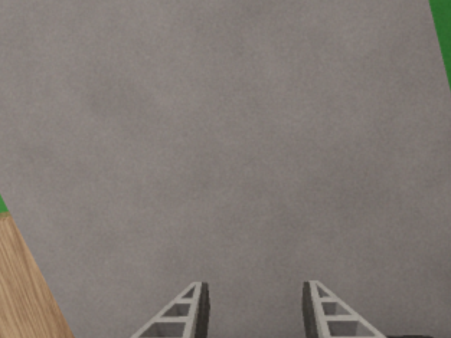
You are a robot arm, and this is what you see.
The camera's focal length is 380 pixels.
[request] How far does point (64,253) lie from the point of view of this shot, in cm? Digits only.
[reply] 23.2
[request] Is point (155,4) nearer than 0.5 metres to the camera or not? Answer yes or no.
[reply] Yes.
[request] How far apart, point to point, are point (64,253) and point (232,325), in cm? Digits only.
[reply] 11.0
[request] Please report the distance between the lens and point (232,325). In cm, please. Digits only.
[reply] 23.0
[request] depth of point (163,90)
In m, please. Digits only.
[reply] 0.212
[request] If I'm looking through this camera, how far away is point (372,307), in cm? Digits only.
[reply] 22.1
